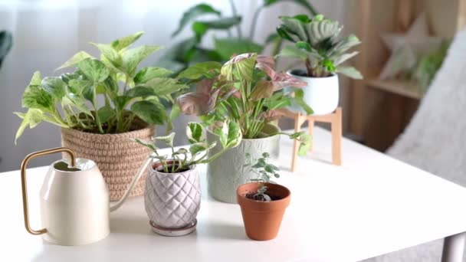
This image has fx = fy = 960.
Query: Would you say the cream watering can at 73,201 sits under 3 meters away from the camera?
[A] No
[B] Yes
Result: [B] Yes
Query: What depth would a depth sensor at the camera report for the textured white pot at 235,163?
[A] 2.23 meters
[B] 0.49 meters
[C] 4.79 meters
[D] 1.04 meters
Result: [A] 2.23 meters
Query: Is the wooden plant stand at 311,122 nearer to the camera than the woven basket planter at 113,156, or the other way round?
[A] the woven basket planter
[B] the wooden plant stand
Result: [A] the woven basket planter
Query: 8.8 meters — is the star ornament at 408,47 closer than that to the camera?
[A] Yes
[B] No
Result: [A] Yes
